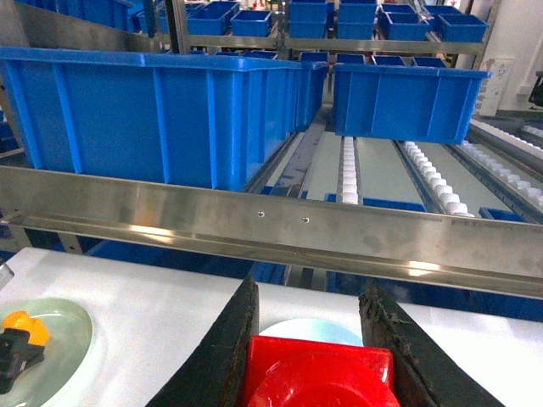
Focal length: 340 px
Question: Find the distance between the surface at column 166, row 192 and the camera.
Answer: I'd say 44.2 cm.

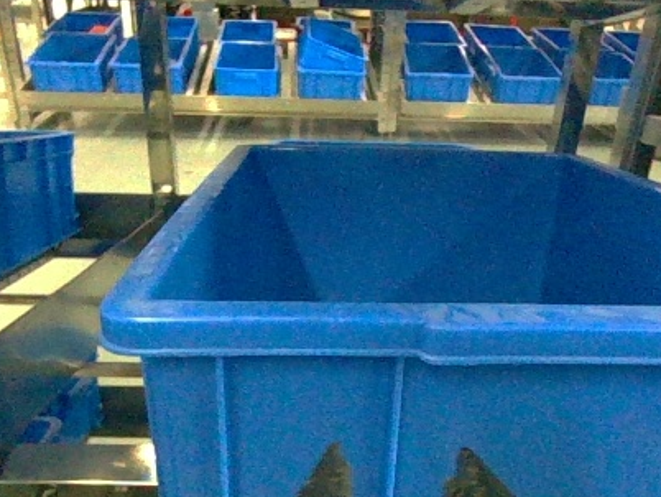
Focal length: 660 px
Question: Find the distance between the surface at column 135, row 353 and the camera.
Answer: I'd say 23.1 cm.

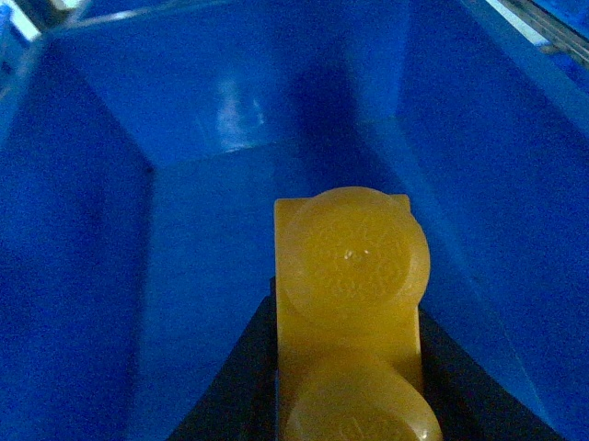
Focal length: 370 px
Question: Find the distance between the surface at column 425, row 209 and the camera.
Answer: I'd say 36.5 cm.

